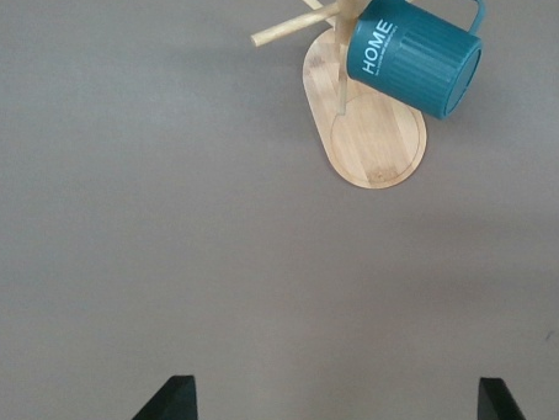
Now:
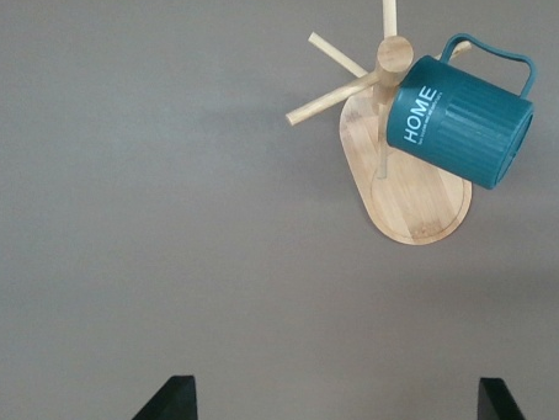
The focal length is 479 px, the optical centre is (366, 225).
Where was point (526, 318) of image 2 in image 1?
[472, 262]
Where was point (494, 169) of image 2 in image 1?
[442, 99]
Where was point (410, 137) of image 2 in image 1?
[368, 68]
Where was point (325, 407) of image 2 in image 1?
[281, 342]
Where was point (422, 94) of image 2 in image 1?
[379, 27]
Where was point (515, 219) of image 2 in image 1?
[465, 169]
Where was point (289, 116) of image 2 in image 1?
[254, 37]
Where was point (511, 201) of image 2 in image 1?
[463, 151]
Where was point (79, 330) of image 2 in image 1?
[36, 263]
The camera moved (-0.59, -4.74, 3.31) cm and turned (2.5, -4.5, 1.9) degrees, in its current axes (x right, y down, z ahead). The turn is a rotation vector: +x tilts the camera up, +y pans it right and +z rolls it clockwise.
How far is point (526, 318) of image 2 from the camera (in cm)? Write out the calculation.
In image 1: (472, 262)
Lens distortion: small
Without the rotation = (472, 262) rotated by (-2.5, 4.5, -1.9) degrees = (514, 280)
Parallax in y = 280 - 318 = -38 px
Pixels from centre = 280 - 225 = 55 px
Depth = (focal length · move down - pixels from centre · move ahead) / parallax = (479 · (-4.74) - 55 · 3.31) / (-38) = (-2270.46 - 182.05) / (-38) = -2452.51 / (-38) = 64.5 cm
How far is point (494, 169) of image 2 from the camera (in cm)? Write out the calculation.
In image 1: (442, 99)
Lens distortion: small
Without the rotation = (442, 99) rotated by (-2.5, 4.5, -1.9) degrees = (476, 116)
Parallax in y = 116 - 169 = -53 px
Pixels from centre = 116 - 225 = -109 px
Depth = (focal length · move down - pixels from centre · move ahead) / parallax = (479 · (-4.74) - (-109) · 3.31) / (-53) = (-2270.46 - (-360.79)) / (-53) = -1909.67 / (-53) = 36.0 cm
